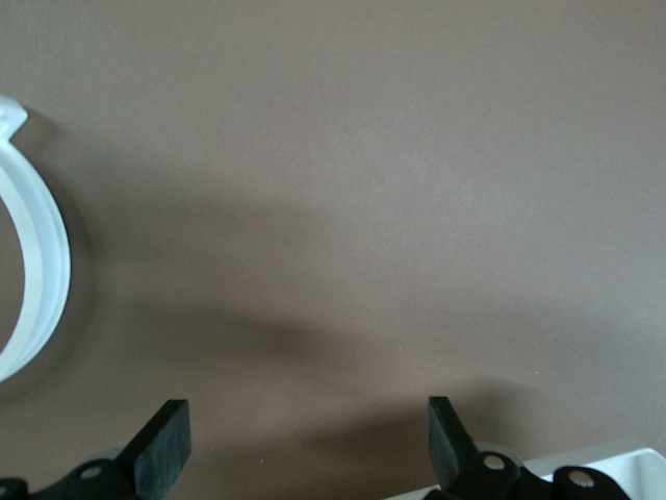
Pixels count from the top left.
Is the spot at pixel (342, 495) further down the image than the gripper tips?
yes

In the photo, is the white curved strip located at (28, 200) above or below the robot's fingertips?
above

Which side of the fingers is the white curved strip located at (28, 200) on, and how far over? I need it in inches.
left by 5 in

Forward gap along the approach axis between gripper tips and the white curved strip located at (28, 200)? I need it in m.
0.03 m

